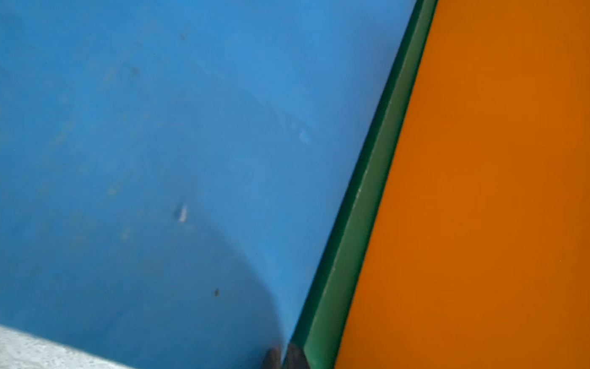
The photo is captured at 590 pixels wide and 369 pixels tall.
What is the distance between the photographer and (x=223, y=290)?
3.40 inches

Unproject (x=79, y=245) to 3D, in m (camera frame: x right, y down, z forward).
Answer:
(-0.052, 0.014, 0.066)

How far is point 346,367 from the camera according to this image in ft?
0.35

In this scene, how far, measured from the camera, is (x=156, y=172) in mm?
79

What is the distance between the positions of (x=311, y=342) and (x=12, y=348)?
15.7cm

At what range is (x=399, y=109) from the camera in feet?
0.47

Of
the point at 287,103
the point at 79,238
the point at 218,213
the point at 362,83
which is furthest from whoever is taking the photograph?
the point at 362,83

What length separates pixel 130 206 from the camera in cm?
7.4

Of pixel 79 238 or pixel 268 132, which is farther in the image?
pixel 268 132

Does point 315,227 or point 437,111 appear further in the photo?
point 437,111

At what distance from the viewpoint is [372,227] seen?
0.414 ft

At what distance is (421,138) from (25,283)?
0.15 metres

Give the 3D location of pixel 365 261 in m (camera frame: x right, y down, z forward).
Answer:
(0.030, 0.031, 0.120)

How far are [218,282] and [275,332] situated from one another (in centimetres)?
2.7

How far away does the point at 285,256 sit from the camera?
100 mm

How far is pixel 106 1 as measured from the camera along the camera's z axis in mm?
76

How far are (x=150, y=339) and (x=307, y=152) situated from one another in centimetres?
7.7

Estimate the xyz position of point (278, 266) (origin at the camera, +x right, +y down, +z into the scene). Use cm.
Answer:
(-0.6, 2.7, 9.8)

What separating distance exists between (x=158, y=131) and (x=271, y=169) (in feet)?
0.12

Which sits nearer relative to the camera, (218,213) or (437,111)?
(218,213)

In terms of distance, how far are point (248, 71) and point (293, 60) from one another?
0.02 meters

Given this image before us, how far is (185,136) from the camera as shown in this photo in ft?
0.28

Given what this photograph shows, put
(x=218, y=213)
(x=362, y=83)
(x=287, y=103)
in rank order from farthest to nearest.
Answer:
(x=362, y=83), (x=287, y=103), (x=218, y=213)
